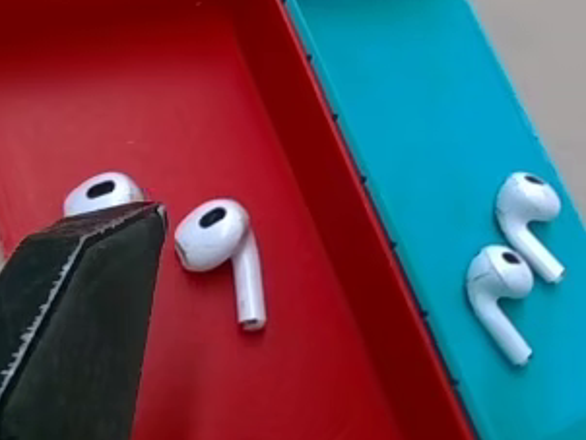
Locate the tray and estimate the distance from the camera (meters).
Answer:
(321, 227), 0.187 meters

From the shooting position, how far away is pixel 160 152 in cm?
18.7

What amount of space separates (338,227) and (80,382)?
0.108m

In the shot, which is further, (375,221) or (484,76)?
(484,76)

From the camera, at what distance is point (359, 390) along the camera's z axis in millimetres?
178

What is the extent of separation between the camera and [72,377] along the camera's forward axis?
7.3 centimetres

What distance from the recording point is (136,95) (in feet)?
0.627

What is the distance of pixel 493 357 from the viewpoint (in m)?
0.189

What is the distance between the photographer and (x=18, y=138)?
0.180 metres

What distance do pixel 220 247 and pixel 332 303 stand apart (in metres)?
0.032

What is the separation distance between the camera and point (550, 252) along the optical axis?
0.198m

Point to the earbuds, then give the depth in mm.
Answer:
[507, 266], 186 mm

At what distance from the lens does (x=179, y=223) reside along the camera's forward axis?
0.599 ft

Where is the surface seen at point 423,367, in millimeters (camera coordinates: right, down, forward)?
(27, 31, 159)

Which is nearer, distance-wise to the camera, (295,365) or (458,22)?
(295,365)

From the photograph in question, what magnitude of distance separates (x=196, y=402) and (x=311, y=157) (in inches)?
2.39

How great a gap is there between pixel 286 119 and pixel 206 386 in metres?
0.066

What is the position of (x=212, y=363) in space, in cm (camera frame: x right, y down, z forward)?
(-1.8, 3.2, 17.3)

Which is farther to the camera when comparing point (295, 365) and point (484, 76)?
point (484, 76)
